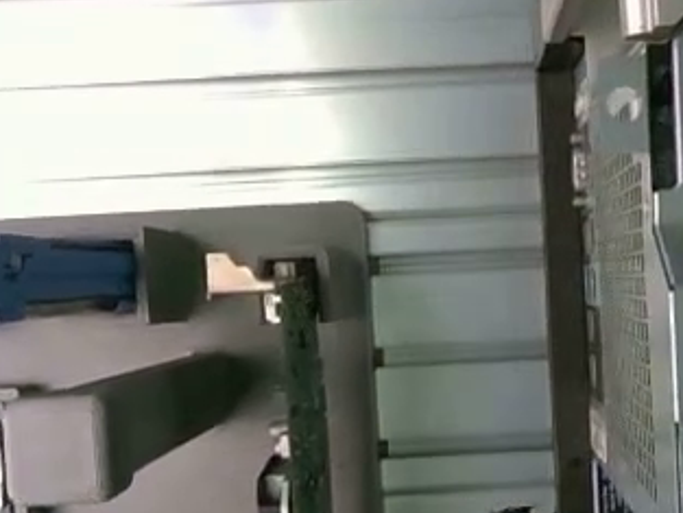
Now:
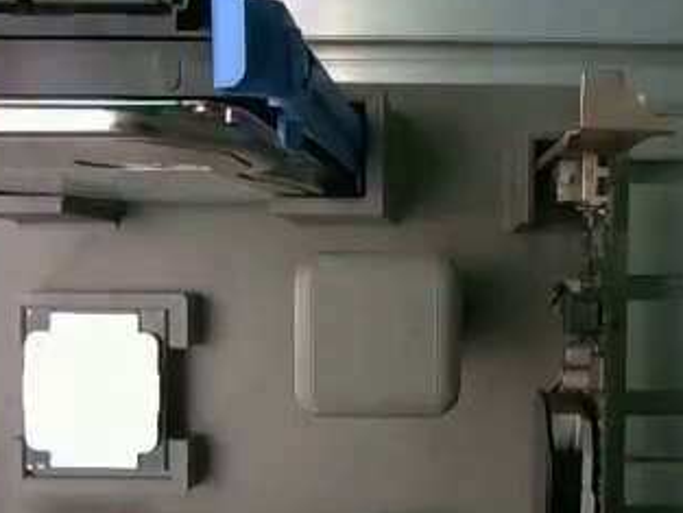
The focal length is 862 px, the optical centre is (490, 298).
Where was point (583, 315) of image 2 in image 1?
[279, 401]
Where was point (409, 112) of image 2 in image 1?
[189, 231]
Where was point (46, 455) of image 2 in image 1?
out of view
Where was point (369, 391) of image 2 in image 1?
[51, 489]
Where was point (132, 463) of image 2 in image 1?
out of view
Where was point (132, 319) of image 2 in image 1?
out of view
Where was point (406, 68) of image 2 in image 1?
[188, 195]
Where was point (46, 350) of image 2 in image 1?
out of view
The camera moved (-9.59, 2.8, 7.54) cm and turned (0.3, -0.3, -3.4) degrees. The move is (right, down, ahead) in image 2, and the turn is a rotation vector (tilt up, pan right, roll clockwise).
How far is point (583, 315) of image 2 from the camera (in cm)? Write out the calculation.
Same point in image 1: (279, 401)
Lens distortion: small
Without the rotation = (279, 401) rotated by (-0.3, 0.3, 3.4) degrees = (278, 393)
Parallax in x = 278 − 583 = -305 px
Pixels from centre = 278 − 490 = -212 px
Depth = (focal length × move right − pixels from centre × move ahead) ÷ parallax = (862 × (-9.59) − (-212) × 7.54) ÷ (-305) = (-8266.58 − (-1598.48)) ÷ (-305) = -6668.1 ÷ (-305) = 21.9 cm
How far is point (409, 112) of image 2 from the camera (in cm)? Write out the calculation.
Same point in image 1: (189, 231)
Lens distortion: small
Without the rotation = (189, 231) rotated by (-0.3, 0.3, 3.4) degrees = (199, 218)
Parallax in x = 199 − 409 = -210 px
Pixels from centre = 199 − 490 = -291 px
Depth = (focal length × move right − pixels from centre × move ahead) ÷ parallax = (862 × (-9.59) − (-291) × 7.54) ÷ (-210) = (-8266.58 − (-2194.14)) ÷ (-210) = -6072.44 ÷ (-210) = 28.9 cm
